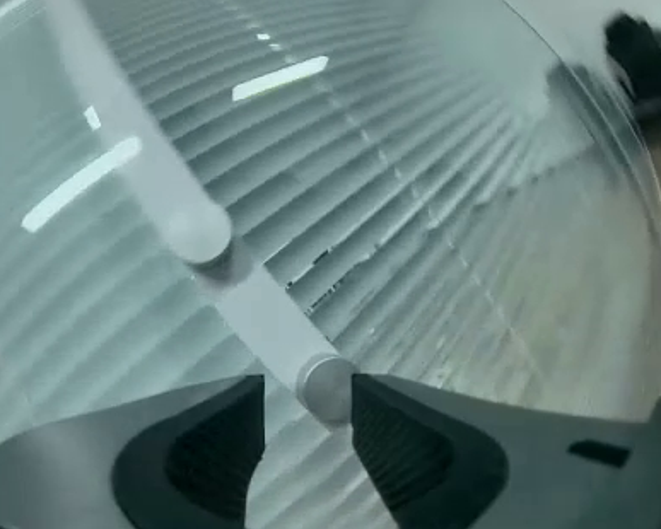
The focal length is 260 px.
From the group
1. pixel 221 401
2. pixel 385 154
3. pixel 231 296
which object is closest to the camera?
pixel 221 401

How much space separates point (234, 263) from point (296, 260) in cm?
5.6

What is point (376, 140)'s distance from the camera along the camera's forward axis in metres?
0.211

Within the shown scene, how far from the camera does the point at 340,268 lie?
177 mm

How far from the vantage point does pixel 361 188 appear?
0.195 meters

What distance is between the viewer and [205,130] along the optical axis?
16.0cm

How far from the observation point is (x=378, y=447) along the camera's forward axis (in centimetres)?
7.8

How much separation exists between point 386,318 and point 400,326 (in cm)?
1.3

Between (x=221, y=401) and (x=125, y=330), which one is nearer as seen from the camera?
(x=221, y=401)

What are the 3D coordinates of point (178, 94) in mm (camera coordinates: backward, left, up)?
(-157, 118, 133)

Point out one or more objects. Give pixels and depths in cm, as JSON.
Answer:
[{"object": "small round knob", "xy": [321, 384], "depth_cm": 10.5}]

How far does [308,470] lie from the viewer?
136 mm

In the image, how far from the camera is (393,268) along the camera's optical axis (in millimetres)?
194

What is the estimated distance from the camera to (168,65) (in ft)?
0.518

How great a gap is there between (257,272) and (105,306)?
0.098 m

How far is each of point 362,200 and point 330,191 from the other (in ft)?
0.088

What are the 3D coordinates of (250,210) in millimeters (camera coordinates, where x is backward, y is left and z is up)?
(-162, 53, 35)
